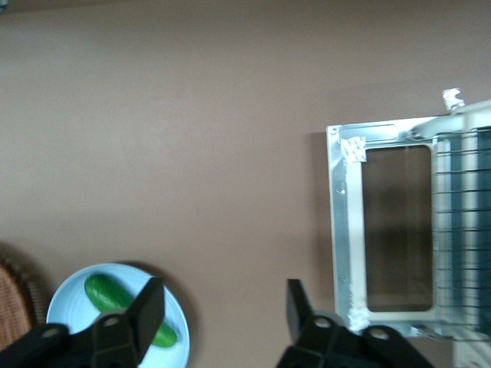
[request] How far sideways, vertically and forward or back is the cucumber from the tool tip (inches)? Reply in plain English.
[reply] 8.0 in left, 5.5 in down and 10.2 in forward to reach the cucumber.
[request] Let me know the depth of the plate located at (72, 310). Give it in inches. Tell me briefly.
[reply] The depth is 18.2 in.
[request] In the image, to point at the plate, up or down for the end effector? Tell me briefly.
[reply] Go down to aim at the plate.
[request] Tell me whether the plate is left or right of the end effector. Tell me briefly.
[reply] It's left for the plate.
